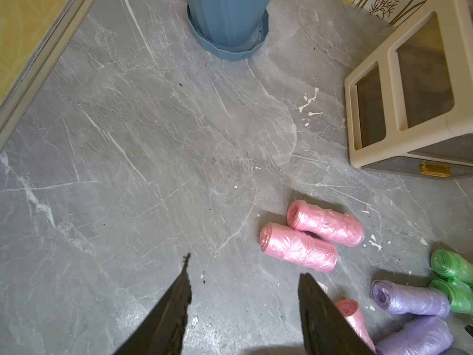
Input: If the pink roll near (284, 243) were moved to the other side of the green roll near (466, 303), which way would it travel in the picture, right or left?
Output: Right.
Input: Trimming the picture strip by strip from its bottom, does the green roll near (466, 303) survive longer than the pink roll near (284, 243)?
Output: No.
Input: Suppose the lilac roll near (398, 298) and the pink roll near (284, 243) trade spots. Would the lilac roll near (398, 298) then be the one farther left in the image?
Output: Yes.
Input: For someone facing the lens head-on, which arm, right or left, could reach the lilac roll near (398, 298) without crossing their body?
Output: Left.
